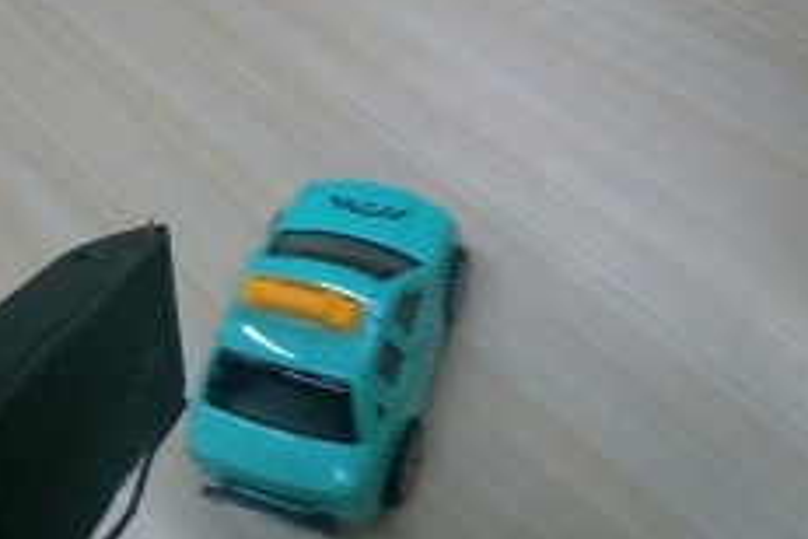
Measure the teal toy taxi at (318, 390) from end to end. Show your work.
Actual size ≈ 6.4 cm
Edge pixels: (284, 515), (375, 184)
Size in pixels = √((375 - 284)² + (515 - 184)²) = 343 px
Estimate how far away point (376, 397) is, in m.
0.13
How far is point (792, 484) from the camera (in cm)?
13.9
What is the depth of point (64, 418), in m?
0.07
